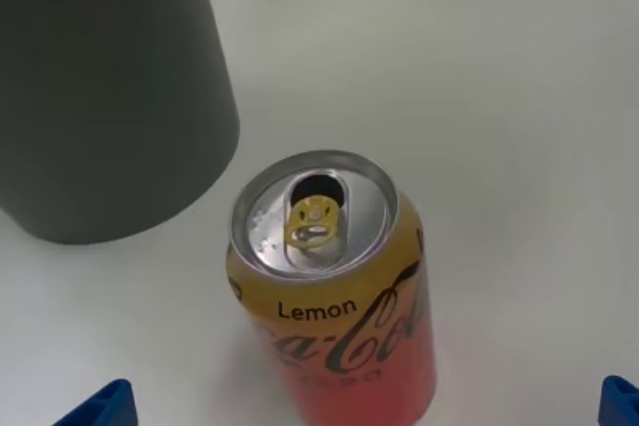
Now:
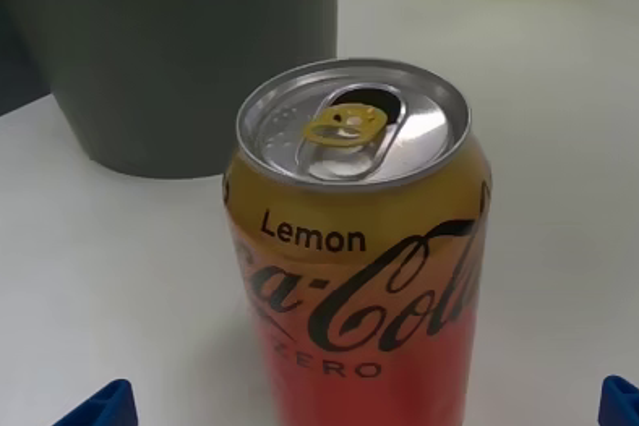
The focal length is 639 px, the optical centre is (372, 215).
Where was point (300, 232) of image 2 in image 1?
[309, 311]
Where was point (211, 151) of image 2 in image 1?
[150, 203]
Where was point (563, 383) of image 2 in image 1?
[498, 317]
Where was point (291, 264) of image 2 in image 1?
[306, 332]
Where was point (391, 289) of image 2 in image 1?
[378, 325]
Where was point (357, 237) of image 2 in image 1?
[349, 303]
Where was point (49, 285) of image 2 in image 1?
[56, 367]
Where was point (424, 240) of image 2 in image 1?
[392, 289]
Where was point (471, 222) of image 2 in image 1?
[418, 263]
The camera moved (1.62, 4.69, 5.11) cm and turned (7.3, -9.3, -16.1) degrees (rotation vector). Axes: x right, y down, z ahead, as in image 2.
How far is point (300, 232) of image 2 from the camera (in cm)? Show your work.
Same point in image 1: (309, 311)
Lens distortion: small
Corrected for the turn = (309, 311) rotated by (-7.3, 9.3, 16.1) degrees = (375, 387)
Disparity in y = 387 − 232 = 155 px
Pixels from centre = 387 − 215 = 172 px
Depth = (focal length × move down − pixels from centre × move ahead) ÷ disparity = (639 × 4.69 − 172 × 5.11) ÷ 155 = (2996.91 − 878.92) ÷ 155 = 2117.99 ÷ 155 = 13.7 cm
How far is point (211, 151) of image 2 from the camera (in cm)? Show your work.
Same point in image 1: (150, 203)
Lens distortion: small
Corrected for the turn = (150, 203) rotated by (-7.3, 9.3, 16.1) degrees = (260, 238)
Disparity in y = 238 − 151 = 87 px
Pixels from centre = 238 − 215 = 23 px
Depth = (focal length × move down − pixels from centre × move ahead) ÷ disparity = (639 × 4.69 − 23 × 5.11) ÷ 87 = (2996.91 − 117.53) ÷ 87 = 2879.38 ÷ 87 = 33.1 cm
